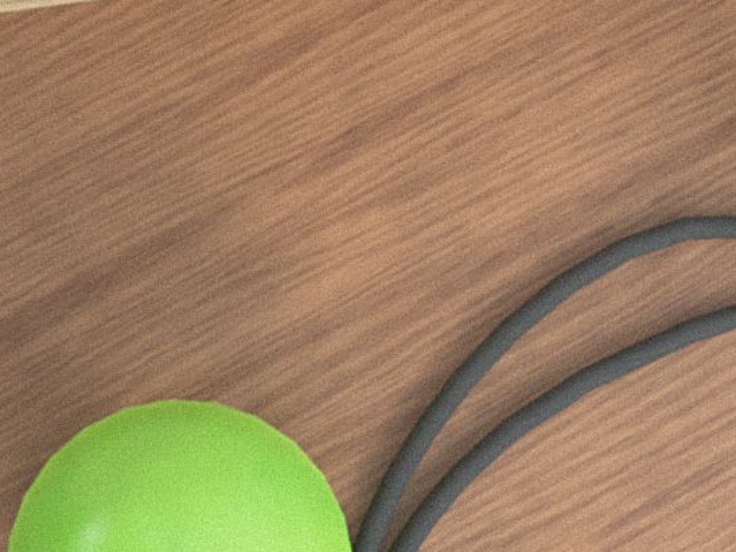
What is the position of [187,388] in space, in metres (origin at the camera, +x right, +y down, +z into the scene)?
(-0.046, 0.029, 0.558)

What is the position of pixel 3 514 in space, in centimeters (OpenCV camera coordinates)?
(-9.2, 6.0, 54.9)

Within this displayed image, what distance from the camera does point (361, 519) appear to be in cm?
55.8

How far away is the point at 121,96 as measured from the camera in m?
0.565

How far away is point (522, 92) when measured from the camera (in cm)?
57.5

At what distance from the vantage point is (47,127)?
562 mm

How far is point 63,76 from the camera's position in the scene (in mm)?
564

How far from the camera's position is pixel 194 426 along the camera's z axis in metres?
0.497

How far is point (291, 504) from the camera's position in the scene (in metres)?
0.492

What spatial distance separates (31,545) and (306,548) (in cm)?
6.2

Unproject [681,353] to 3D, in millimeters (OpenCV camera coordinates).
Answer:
(81, 20, 571)

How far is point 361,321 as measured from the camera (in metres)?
0.564

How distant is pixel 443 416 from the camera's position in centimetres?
55.7
